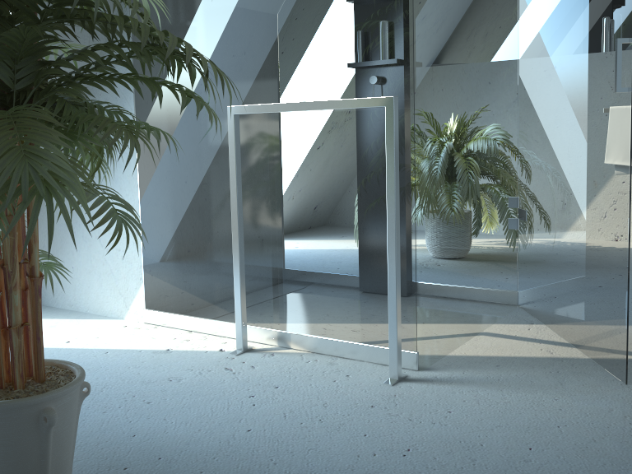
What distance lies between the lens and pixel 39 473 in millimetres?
1479

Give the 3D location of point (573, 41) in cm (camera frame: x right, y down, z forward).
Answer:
(86, -66, 247)

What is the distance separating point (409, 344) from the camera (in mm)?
2355

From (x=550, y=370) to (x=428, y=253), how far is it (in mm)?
1124

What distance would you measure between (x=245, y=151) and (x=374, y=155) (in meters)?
0.52

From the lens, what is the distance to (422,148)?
10.9 feet

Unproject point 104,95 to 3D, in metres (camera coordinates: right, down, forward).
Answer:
(-0.87, -0.59, 2.97)

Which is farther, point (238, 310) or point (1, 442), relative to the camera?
point (238, 310)

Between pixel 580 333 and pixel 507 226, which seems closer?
pixel 580 333

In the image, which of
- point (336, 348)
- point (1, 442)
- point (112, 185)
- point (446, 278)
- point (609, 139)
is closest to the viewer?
point (1, 442)

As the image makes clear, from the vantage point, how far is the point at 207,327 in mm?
2813

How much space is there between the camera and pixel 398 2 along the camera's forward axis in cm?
222

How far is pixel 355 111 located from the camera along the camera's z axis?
235 centimetres

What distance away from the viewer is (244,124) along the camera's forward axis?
260 cm

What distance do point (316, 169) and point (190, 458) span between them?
1.08 meters

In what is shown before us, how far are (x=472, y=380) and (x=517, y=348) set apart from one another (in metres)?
0.39

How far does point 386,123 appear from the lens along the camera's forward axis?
7.06 feet

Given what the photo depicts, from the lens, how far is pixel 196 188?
9.06ft

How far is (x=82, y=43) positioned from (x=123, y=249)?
0.85m

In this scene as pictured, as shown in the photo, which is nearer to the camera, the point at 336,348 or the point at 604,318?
the point at 604,318

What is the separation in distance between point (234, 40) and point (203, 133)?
0.37 metres

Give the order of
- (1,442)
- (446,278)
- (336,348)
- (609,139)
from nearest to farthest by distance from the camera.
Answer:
(1,442)
(609,139)
(336,348)
(446,278)

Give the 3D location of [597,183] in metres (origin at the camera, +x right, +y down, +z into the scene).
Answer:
(0.88, -0.17, 2.32)
